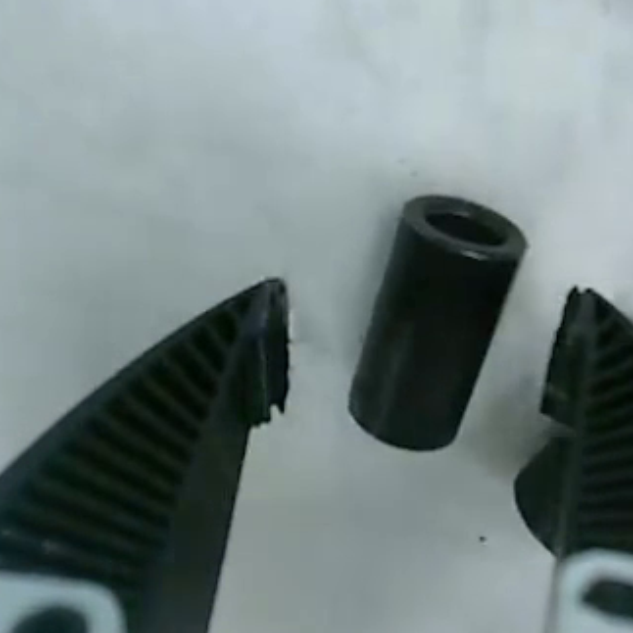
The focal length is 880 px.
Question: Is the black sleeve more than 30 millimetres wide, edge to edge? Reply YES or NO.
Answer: NO

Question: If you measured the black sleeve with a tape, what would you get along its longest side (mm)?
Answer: I make the black sleeve about 43 millimetres.

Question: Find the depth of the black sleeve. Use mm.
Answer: The black sleeve sits about 139 millimetres away.

